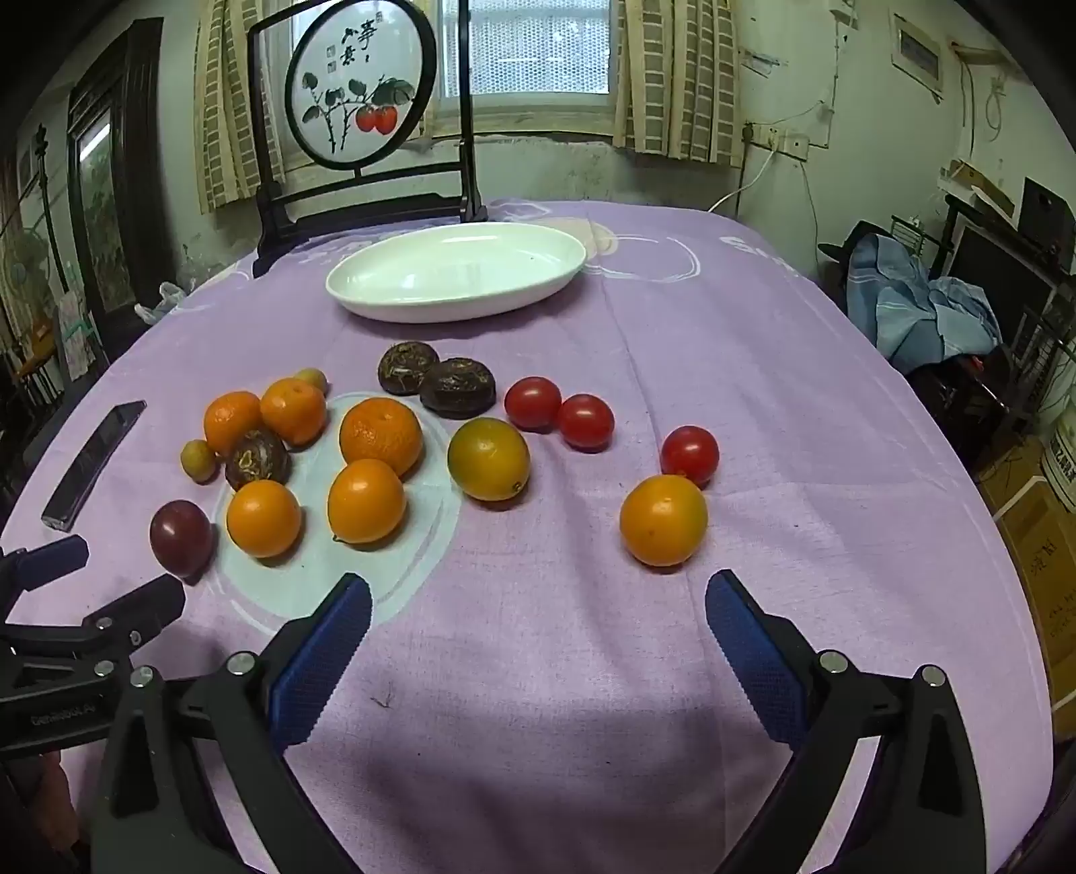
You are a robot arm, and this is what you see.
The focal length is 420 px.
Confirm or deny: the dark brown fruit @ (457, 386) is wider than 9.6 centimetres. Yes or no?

No.

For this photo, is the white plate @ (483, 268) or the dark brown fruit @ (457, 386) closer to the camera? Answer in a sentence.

Of the white plate @ (483, 268) and the dark brown fruit @ (457, 386), the lower depth value goes to the dark brown fruit.

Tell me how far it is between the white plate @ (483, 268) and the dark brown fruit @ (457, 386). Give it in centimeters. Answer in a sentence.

Measured point to point, the white plate @ (483, 268) and the dark brown fruit @ (457, 386) are 24.0 centimetres apart.

